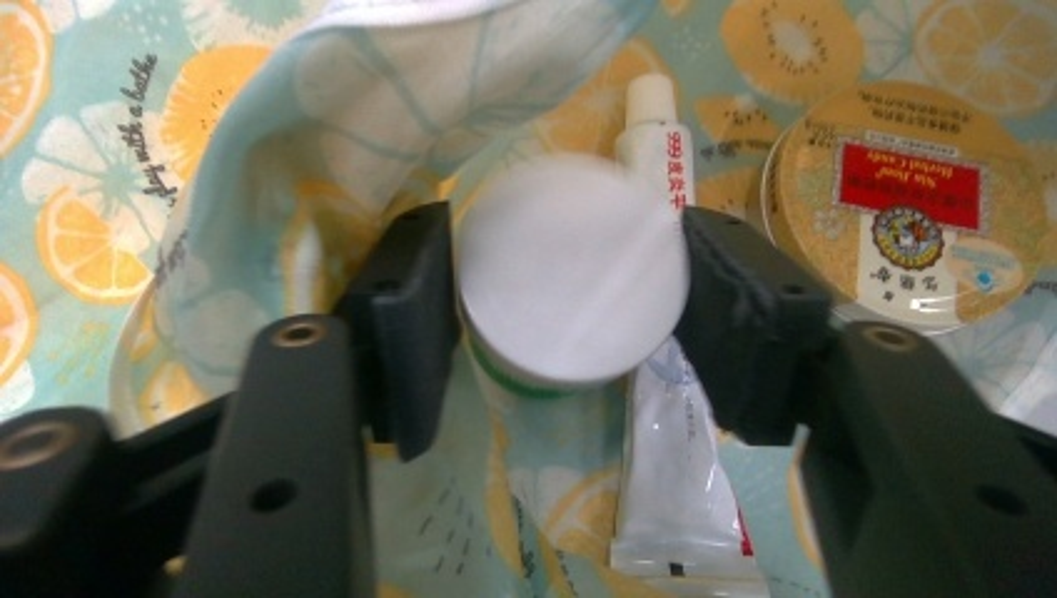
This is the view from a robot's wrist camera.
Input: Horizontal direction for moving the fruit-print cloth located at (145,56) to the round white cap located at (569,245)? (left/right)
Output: right
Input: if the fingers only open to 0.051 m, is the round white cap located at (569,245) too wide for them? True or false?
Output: False.
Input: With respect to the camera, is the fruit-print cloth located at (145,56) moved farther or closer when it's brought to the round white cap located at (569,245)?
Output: closer
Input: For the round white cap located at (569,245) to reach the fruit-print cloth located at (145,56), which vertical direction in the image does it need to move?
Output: up
